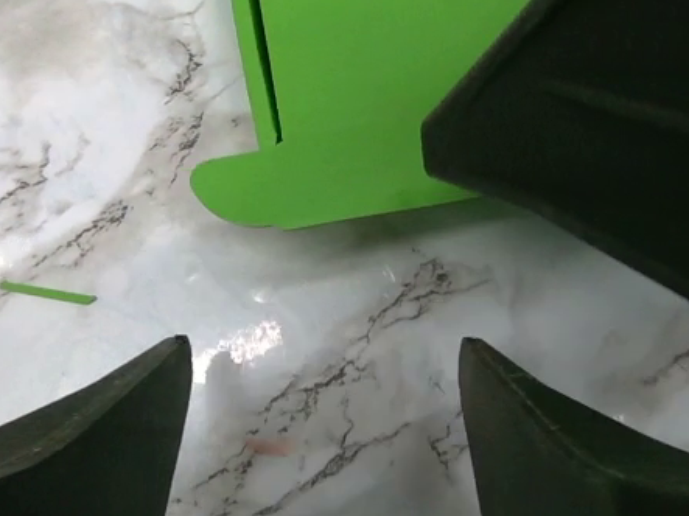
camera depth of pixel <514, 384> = 10.8 centimetres
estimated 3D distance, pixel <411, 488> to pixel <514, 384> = 6.7 centimetres
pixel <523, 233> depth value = 17.8 centimetres
